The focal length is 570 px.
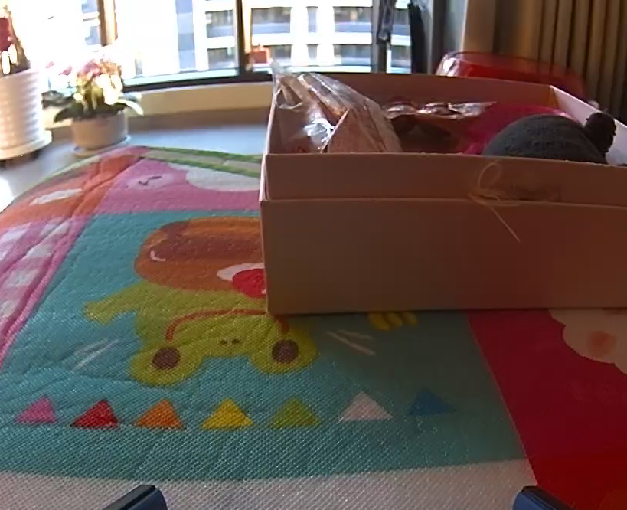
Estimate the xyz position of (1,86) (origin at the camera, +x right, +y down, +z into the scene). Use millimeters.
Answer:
(-1407, -824, 2262)

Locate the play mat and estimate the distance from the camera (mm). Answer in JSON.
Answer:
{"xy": [256, 450], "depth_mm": 169}

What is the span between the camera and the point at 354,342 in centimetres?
21.8

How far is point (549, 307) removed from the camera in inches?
9.32

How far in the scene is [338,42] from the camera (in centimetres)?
274.4

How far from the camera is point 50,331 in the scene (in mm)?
227

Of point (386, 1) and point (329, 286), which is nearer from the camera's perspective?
point (329, 286)

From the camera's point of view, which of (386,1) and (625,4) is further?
(386,1)

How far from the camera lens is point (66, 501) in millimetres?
148

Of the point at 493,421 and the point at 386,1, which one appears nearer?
the point at 493,421

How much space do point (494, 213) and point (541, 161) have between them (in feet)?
0.091

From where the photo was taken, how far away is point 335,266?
0.223 metres

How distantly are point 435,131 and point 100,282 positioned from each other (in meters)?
0.190

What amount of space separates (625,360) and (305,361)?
0.423 feet

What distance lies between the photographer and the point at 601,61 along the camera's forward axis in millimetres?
919

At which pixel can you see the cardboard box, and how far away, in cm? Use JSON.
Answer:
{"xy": [478, 252], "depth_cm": 22.2}

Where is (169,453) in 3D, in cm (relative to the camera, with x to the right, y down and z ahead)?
(-4.6, 6.1, 16.7)

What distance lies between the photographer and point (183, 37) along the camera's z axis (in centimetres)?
271.0

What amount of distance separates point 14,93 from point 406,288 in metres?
2.631
